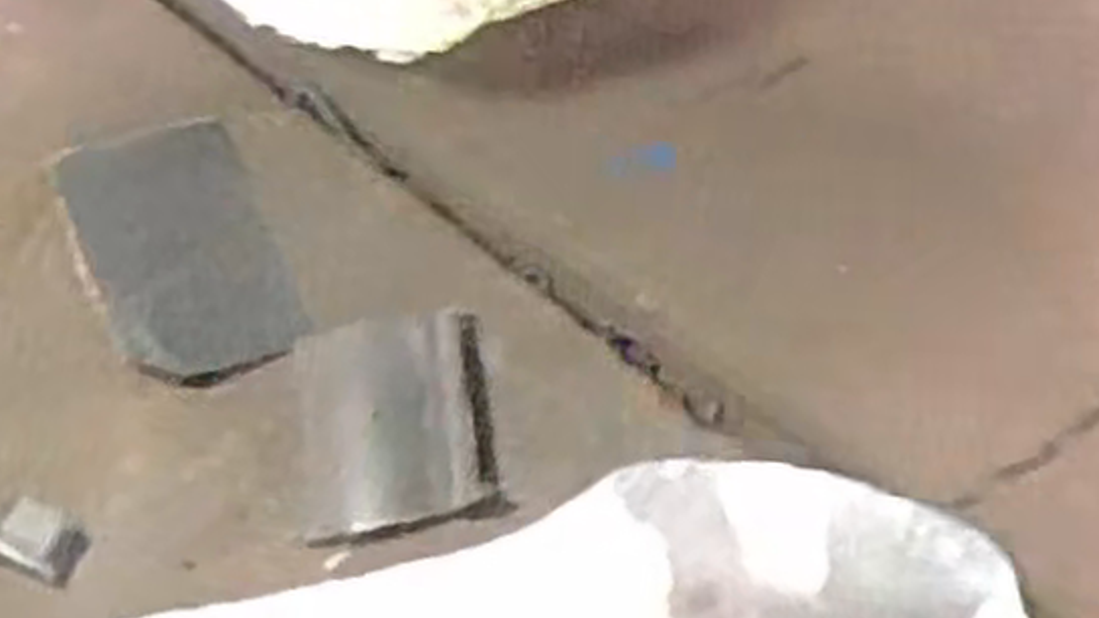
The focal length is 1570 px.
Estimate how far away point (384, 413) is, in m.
0.554
